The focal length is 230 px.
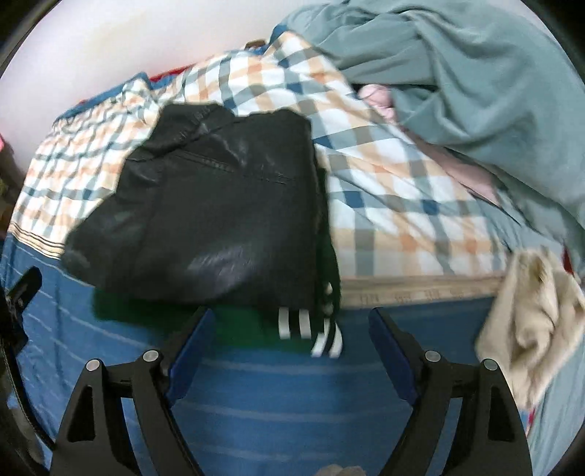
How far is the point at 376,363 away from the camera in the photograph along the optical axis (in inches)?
8.48
